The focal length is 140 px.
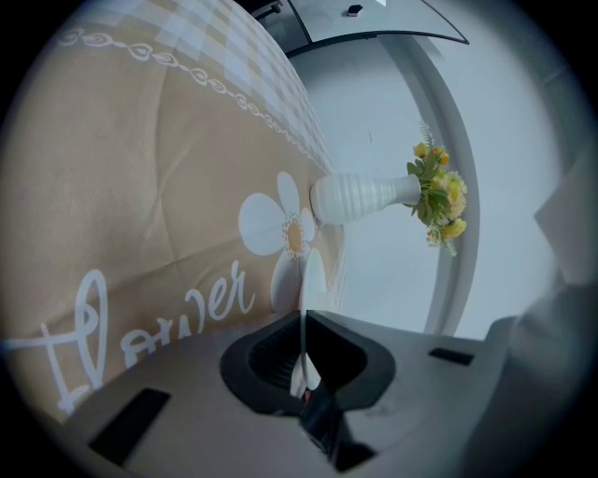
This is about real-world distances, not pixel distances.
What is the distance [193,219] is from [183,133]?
0.056 m

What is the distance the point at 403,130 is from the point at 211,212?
1.038m

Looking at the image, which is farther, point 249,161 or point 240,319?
point 249,161

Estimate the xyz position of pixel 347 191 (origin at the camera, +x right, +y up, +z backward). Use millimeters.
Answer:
(82, 80, -227)

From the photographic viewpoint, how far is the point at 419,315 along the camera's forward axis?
68.7 cm

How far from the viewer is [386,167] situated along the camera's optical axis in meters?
0.672

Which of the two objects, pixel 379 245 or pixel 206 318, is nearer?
pixel 206 318

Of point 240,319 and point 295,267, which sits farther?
point 295,267

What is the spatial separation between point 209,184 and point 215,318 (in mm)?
87

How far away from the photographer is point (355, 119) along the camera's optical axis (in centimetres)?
66.5

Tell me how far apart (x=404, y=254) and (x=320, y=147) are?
71.6 cm

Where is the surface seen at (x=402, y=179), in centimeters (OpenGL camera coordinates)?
(18.5, 10.7, -20.9)

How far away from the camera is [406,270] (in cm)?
70.1

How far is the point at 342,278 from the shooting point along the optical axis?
0.557m

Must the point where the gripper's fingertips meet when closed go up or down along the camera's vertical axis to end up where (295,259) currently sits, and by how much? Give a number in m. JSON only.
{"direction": "up", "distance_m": 0.027}

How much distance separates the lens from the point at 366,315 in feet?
2.700

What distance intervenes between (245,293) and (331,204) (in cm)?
20.2

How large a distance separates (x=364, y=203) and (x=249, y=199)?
199 mm

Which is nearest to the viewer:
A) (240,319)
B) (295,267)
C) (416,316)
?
(240,319)

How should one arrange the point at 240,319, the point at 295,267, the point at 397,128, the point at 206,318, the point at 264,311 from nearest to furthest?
1. the point at 206,318
2. the point at 240,319
3. the point at 264,311
4. the point at 295,267
5. the point at 397,128

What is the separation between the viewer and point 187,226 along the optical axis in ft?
0.218

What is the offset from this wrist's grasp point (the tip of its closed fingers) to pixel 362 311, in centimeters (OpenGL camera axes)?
(41.0, -43.0, -72.2)

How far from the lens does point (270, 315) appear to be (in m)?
0.123

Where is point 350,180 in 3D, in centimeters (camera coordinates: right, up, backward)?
(9.0, 10.1, -22.6)

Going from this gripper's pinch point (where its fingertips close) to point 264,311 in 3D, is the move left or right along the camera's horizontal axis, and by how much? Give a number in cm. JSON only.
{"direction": "left", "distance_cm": 3.9}

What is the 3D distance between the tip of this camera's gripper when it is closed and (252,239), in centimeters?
7.1

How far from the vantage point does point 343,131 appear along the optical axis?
70.3 cm
